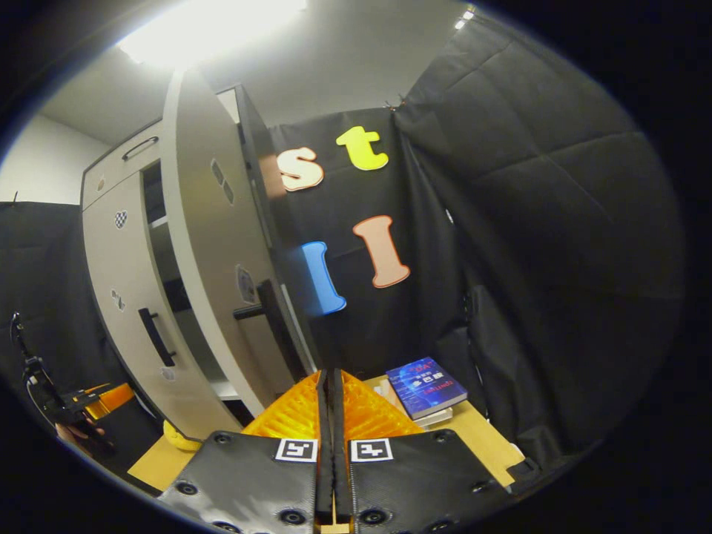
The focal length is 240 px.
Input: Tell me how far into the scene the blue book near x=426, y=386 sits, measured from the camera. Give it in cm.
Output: 59.8
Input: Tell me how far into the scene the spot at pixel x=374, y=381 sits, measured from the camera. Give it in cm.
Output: 84.1
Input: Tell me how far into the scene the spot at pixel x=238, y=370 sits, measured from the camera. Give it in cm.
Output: 13.7
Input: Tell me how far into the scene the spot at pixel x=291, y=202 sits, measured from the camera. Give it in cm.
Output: 90.2
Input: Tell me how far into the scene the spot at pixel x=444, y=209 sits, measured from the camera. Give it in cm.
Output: 95.1
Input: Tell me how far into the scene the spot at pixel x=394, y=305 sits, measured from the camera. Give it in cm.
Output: 98.6
